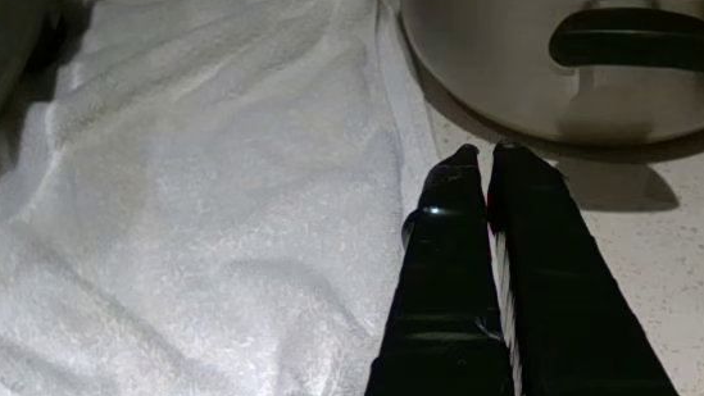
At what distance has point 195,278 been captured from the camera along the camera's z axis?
409 millimetres

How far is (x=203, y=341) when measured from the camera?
381mm

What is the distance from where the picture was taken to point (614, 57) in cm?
33.5

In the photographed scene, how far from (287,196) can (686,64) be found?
0.213 m

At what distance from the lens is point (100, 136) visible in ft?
1.613

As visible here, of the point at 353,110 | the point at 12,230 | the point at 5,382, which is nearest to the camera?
the point at 5,382

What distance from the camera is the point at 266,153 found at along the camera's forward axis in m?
0.474

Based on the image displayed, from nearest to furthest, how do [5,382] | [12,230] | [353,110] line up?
[5,382] < [12,230] < [353,110]

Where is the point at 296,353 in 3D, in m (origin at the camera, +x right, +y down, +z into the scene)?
(-0.023, 0.068, 0.370)

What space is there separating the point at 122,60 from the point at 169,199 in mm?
132

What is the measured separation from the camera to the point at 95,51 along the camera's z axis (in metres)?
0.547

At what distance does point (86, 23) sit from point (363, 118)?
212 mm

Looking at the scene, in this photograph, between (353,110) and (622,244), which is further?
(353,110)

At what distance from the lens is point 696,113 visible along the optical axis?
412 millimetres

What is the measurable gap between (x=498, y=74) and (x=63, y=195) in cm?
23.9

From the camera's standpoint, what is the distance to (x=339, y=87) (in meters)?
0.513

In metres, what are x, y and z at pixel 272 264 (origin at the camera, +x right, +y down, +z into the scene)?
(-0.038, 0.032, 0.411)

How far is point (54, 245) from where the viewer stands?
43.1 cm

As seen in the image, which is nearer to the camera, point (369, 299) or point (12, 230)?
point (369, 299)

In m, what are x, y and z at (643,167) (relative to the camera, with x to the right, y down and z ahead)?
(0.160, -0.017, 0.443)

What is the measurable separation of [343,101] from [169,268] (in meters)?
0.152

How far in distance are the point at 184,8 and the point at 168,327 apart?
0.880 feet
